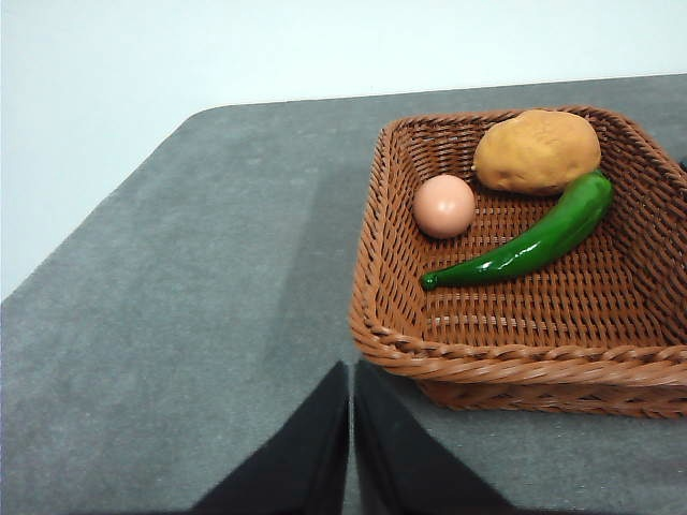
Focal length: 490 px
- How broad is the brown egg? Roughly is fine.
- 0.04 m
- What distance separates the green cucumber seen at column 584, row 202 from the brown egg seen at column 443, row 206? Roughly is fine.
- 0.09 m
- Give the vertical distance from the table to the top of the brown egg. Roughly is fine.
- 0.05 m
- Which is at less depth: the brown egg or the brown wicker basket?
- the brown wicker basket
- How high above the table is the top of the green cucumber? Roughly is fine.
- 0.04 m
